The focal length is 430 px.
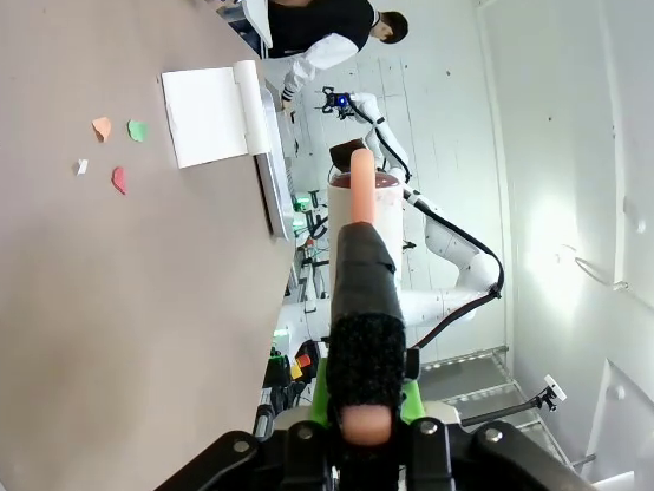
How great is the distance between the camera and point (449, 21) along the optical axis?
3.499 metres

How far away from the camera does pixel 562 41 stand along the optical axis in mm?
2354

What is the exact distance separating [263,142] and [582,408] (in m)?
3.410

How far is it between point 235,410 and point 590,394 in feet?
10.438

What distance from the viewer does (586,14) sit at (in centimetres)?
200.5

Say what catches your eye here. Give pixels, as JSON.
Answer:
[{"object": "roller", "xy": [366, 207]}]

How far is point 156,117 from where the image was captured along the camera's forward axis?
1.237 ft

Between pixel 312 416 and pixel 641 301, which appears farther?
pixel 641 301

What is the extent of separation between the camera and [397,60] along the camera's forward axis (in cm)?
363.2

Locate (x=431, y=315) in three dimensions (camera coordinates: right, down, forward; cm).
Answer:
(28.9, 19.5, 115.1)

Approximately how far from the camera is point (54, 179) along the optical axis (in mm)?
211

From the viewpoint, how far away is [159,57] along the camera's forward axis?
0.396 meters

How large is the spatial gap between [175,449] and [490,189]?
4067 mm

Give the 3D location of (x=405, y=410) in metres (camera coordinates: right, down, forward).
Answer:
(0.021, 0.045, 0.110)

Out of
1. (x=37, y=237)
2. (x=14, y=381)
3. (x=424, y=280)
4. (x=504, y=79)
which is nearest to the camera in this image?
(x=14, y=381)

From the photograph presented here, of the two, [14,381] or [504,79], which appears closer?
[14,381]

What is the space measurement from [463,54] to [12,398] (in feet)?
13.599

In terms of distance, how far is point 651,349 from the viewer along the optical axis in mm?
1942
